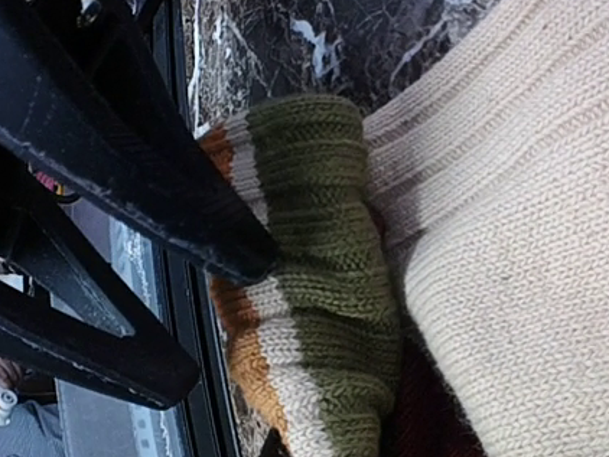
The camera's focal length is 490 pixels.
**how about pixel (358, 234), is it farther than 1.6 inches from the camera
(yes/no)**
yes

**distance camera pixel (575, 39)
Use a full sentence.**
From the viewpoint of this photo, pixel (575, 39) is 6 centimetres away.

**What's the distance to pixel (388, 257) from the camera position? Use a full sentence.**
Pixel (388, 257) is at a depth of 9 centimetres.

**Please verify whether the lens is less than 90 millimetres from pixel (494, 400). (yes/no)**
yes

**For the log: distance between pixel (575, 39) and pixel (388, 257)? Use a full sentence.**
A string stretched from pixel (575, 39) to pixel (388, 257) would measure 5 centimetres.

